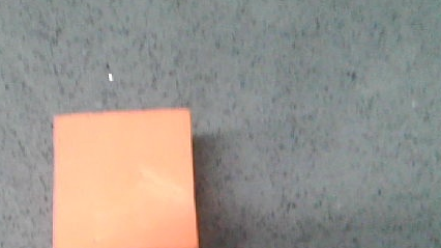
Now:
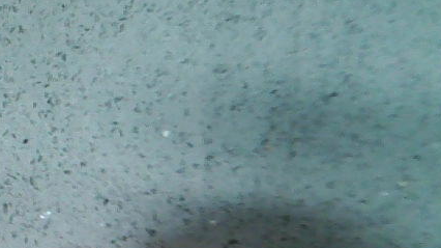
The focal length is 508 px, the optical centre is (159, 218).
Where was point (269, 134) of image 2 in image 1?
out of view
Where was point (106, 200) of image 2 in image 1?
out of view
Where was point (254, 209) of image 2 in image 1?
out of view
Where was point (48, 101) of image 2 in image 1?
out of view
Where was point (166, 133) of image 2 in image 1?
out of view
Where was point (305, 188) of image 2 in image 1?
out of view
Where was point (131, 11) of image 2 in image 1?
out of view
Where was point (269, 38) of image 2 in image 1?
out of view
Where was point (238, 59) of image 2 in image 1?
out of view
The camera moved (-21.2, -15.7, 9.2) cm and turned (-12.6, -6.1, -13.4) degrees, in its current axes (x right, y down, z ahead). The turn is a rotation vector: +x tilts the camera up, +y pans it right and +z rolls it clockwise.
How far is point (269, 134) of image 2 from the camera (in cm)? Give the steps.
Match in image 1: out of view, so can't triangulate
Estimated depth ≈ 20.7 cm
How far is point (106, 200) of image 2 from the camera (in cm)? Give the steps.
Match in image 1: out of view, so can't triangulate
Estimated depth ≈ 20.7 cm
